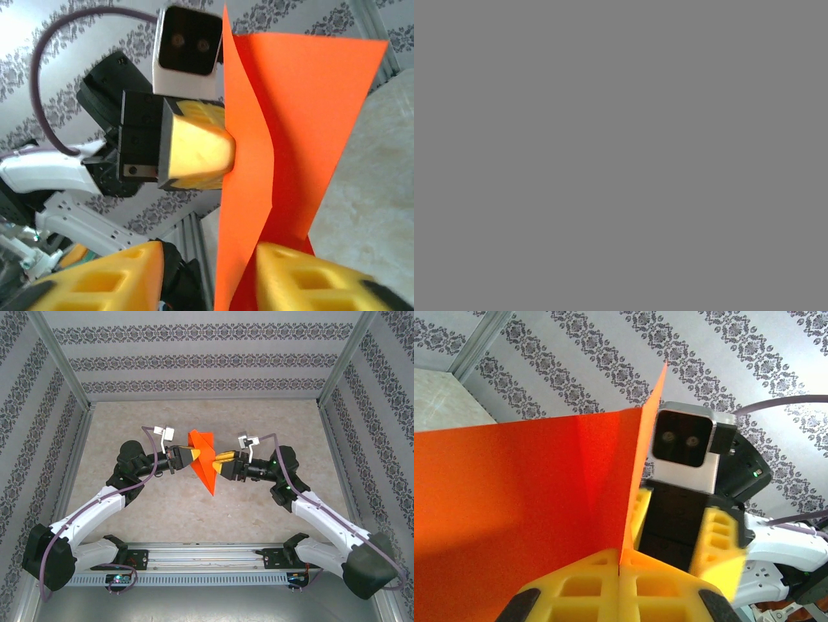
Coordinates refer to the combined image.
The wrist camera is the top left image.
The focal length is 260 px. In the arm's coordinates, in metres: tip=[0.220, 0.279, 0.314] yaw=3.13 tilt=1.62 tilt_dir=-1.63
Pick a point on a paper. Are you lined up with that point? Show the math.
Paper: pixel (304, 97)
Going straight down, the gripper lands at: (226, 273)
Error right in the image ≈ 0.057 m
Error up in the image ≈ 0.011 m
Image right, in the arm's axes = (cos(yaw), sin(yaw)) = (cos(3.13), sin(3.13)) = (-1.000, 0.012)
Image up, in the arm's axes = (-sin(yaw), cos(yaw)) = (-0.012, -1.000)
Move = error right × image right + error up × image up = 0.057 × (-1.000, 0.012) + 0.011 × (-0.012, -1.000) = (-0.057, -0.010) m
Target = tip + move = (0.220, 0.279) + (-0.057, -0.010) = (0.163, 0.269) m
Length of the move = √((-0.057)² + (-0.010)²) = 0.058 m
Lined up (within 0.02 m)? 0.058 ≥ 0.02, so no
